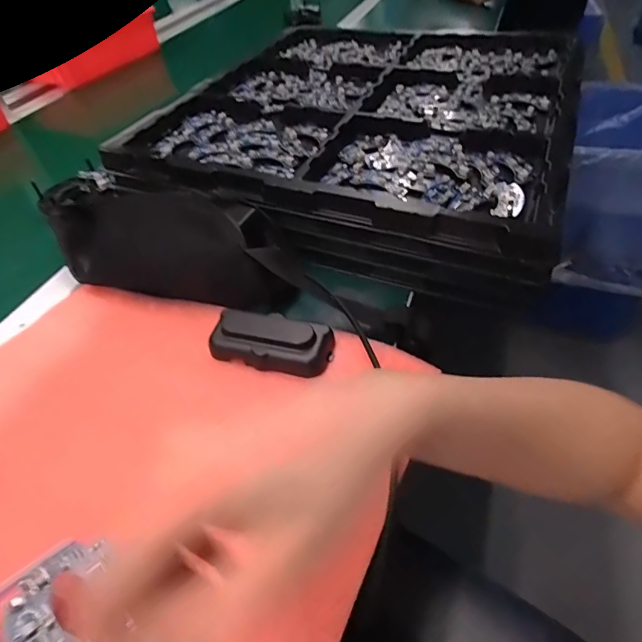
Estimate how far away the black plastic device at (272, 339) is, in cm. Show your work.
Opposite edges: (214, 328), (332, 356)
True size ≈ 10.6 cm
Size in pixels = sqrt((332 - 214)^2 + (356 - 328)^2) = 121 px
Focal length ≈ 440 px
Distance from the camera = focal length * true size / size in pixels = 440 * 10.6 / 121 = 38.5 cm
